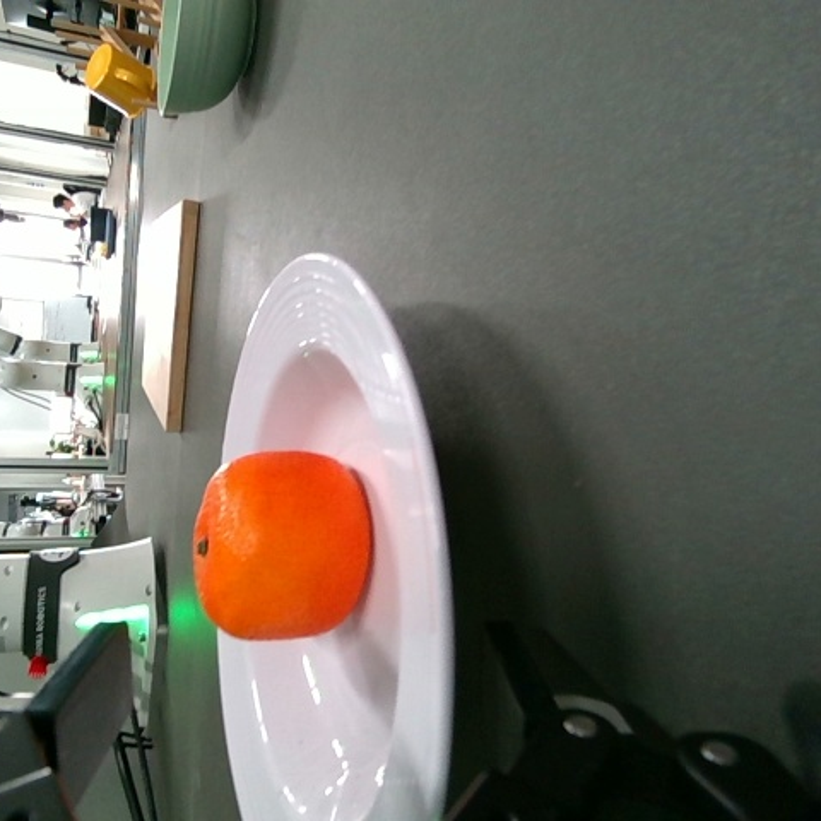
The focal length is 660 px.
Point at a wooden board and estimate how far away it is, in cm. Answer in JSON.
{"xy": [168, 349], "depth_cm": 70.8}
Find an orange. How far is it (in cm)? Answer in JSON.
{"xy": [283, 531], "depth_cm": 21.5}
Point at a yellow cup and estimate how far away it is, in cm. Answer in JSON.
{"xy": [118, 77], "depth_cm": 87.2}
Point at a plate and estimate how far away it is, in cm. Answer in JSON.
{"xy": [339, 714], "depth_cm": 23.4}
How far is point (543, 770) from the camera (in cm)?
9.3
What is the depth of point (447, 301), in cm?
20.6
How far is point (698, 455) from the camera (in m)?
0.121
